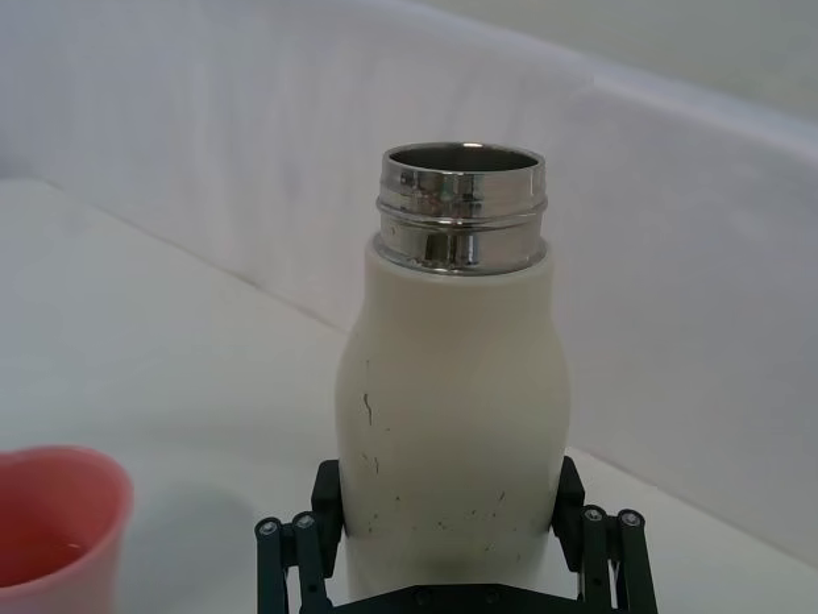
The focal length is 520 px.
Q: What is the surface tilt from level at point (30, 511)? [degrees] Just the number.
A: 82
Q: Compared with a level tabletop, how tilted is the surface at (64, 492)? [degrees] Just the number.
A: 83
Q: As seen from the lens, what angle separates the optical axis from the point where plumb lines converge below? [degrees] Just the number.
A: 63
